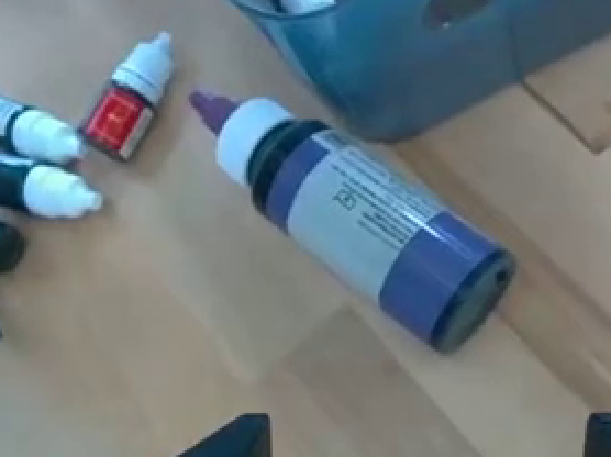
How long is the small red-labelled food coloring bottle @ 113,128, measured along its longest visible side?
5.0 centimeters
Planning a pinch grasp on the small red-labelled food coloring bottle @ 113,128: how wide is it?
1.8 centimeters
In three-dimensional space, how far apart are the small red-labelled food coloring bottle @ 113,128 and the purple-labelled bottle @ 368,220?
11.3 centimeters
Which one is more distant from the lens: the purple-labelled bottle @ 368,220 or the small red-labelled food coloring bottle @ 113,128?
the small red-labelled food coloring bottle
